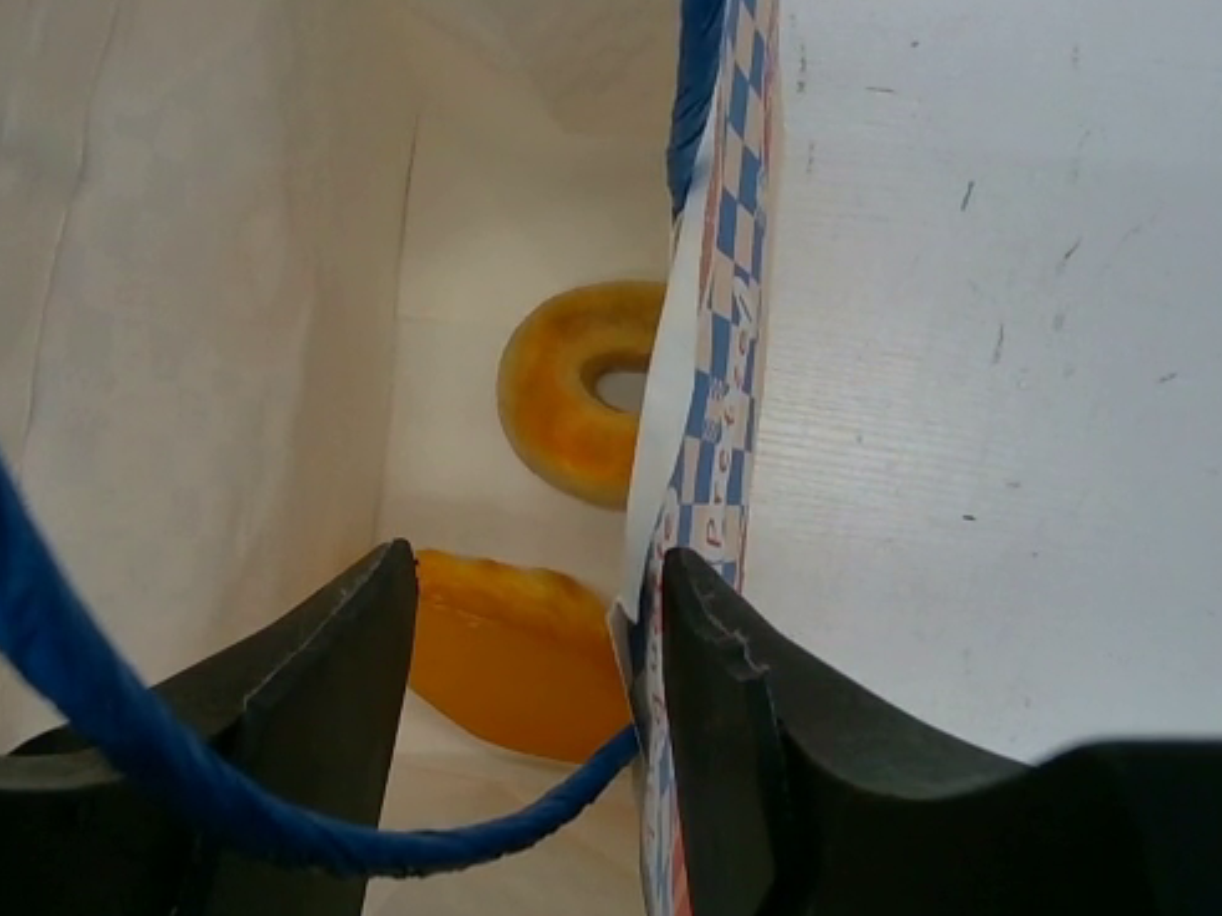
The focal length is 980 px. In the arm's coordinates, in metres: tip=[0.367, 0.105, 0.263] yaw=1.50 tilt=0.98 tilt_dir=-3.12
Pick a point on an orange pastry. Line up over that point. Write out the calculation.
Orange pastry: pixel (516, 663)
Where the gripper would land: (640, 553)
Offset right in the picture ~ -0.043 m
Offset up in the picture ~ -0.040 m
Picture right, in the arm's axes = (cos(yaw), sin(yaw)) = (cos(1.50), sin(1.50)) = (0.071, 0.997)
Picture up, in the arm's axes = (-sin(yaw), cos(yaw)) = (-0.997, 0.071)
Move = offset right * picture right + offset up * picture up = -0.043 * (0.071, 0.997) + (-0.040) * (-0.997, 0.071) = (0.037, -0.046) m
Goal = tip + move = (0.367, 0.105) + (0.037, -0.046) = (0.404, 0.059) m
Length of the move = sqrt(0.037**2 + (-0.046)**2) = 0.059 m
Lined up before the move (within 0.02 m)? 0.059 >= 0.02, so no
